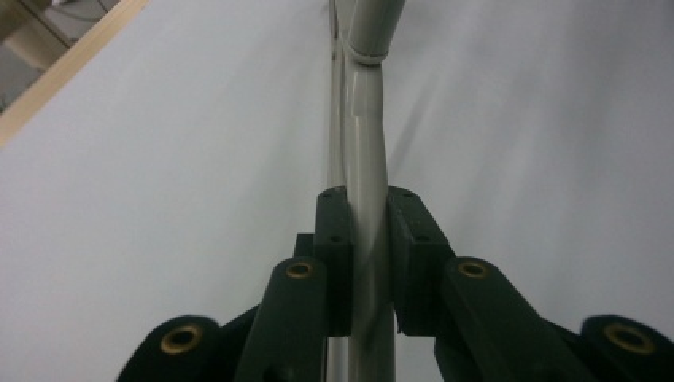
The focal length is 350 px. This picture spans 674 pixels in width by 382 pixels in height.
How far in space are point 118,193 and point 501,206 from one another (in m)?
0.250

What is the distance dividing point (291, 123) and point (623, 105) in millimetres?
199

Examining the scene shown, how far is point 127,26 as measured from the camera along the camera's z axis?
35.5 cm

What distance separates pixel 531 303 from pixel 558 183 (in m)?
0.065

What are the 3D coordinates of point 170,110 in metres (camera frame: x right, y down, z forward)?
(-0.133, -0.064, 0.276)

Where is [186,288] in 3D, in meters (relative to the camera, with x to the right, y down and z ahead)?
(-0.085, 0.056, 0.195)

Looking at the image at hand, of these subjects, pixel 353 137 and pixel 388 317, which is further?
pixel 353 137

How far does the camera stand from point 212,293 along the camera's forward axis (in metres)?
0.190

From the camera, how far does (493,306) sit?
2.37 inches

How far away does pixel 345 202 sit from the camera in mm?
100

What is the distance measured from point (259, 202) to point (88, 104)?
0.213 metres

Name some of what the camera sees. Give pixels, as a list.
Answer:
- pale grey plastic clothes hanger (366, 159)

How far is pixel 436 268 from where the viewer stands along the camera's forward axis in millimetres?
77

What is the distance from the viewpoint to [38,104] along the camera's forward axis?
0.344 meters

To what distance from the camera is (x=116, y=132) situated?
277mm

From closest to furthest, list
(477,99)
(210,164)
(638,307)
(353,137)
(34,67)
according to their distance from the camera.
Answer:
(353,137) < (638,307) < (477,99) < (210,164) < (34,67)

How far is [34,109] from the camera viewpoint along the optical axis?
1.118 feet
